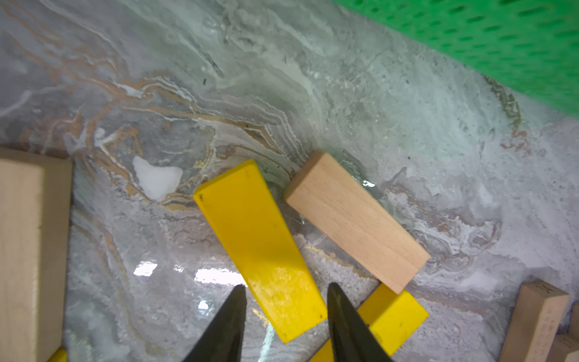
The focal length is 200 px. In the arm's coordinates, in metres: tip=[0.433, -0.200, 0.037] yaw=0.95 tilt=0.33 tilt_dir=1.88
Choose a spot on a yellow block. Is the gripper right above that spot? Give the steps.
Yellow block: at (236, 202)
Spot straight below the gripper: (284, 281)
Offset right in the image ≈ -0.021 m
Offset up in the image ≈ 0.040 m
Image right, in the arm's axes = (cos(yaw), sin(yaw)) = (cos(0.95), sin(0.95)) = (0.582, 0.813)
Image up, in the arm's axes = (-sin(yaw), cos(yaw)) = (-0.813, 0.582)
Move = offset right × image right + offset up × image up = -0.021 × (0.582, 0.813) + 0.040 × (-0.813, 0.582) = (-0.045, 0.006) m
Target = tip + move = (0.433, -0.200) + (-0.045, 0.006) = (0.388, -0.194) m
Length of the move = √((-0.045)² + 0.006²) = 0.045 m
Lined up (within 0.02 m)? 0.045 ≥ 0.02, so no
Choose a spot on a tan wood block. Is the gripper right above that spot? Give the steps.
Tan wood block: at (523, 326)
Spot straight below the gripper: (284, 281)
Offset right in the image ≈ 0.192 m
Offset up in the image ≈ -0.071 m
Image right, in the arm's axes = (cos(yaw), sin(yaw)) = (cos(0.95), sin(0.95)) = (0.582, 0.813)
Image up, in the arm's axes = (-sin(yaw), cos(yaw)) = (-0.813, 0.582)
Move = offset right × image right + offset up × image up = 0.192 × (0.582, 0.813) + (-0.071) × (-0.813, 0.582) = (0.169, 0.115) m
Target = tip + move = (0.433, -0.200) + (0.169, 0.115) = (0.602, -0.085) m
Length of the move = √(0.169² + 0.115²) = 0.204 m
Lined up (within 0.02 m)? 0.204 ≥ 0.02, so no
